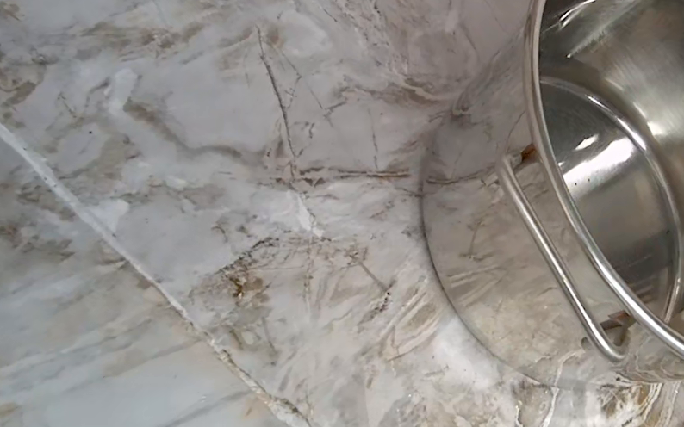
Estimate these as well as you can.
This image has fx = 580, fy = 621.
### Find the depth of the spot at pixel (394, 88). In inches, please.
17.1 inches.

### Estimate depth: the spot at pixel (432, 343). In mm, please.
383 millimeters.

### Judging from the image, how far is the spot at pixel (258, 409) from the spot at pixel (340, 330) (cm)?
6.4 centimeters.

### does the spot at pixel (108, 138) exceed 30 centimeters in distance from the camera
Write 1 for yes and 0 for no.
1

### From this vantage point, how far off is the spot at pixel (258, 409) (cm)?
34.8 centimeters.

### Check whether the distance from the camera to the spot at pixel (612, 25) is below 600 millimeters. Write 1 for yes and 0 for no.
1

